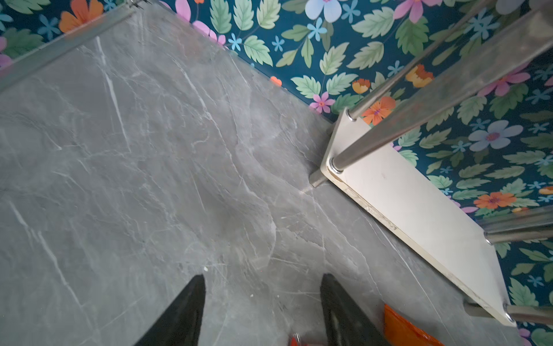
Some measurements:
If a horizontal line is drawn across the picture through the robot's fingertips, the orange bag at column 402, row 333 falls below it.
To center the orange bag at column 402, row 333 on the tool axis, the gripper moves 21.0 centimeters right and 25.3 centimeters down.
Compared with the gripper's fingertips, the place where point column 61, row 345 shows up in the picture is lower.
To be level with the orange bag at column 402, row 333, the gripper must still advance 10.0 centimeters.
